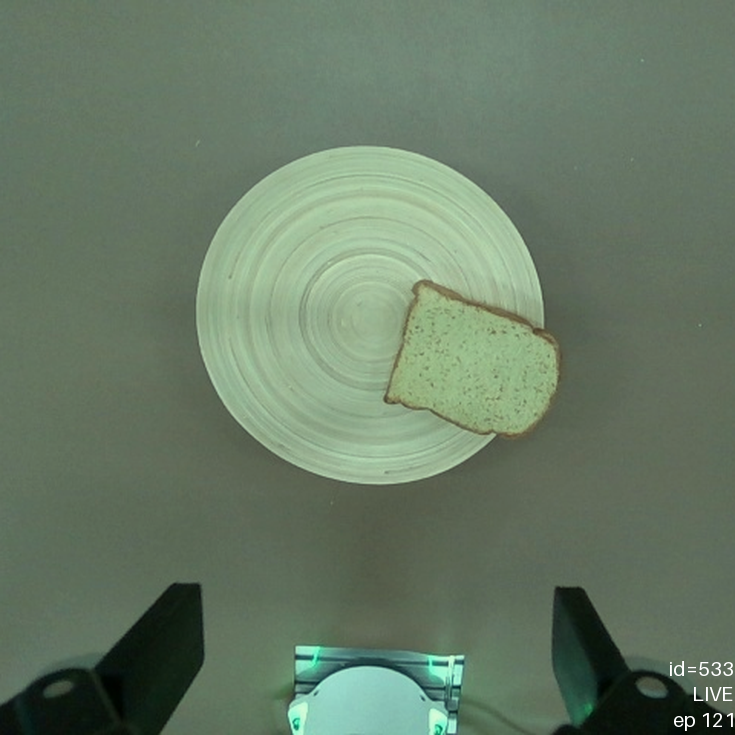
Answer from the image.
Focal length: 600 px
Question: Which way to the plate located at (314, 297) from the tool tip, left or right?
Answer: left

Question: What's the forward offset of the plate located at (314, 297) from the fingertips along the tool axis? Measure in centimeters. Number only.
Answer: 38

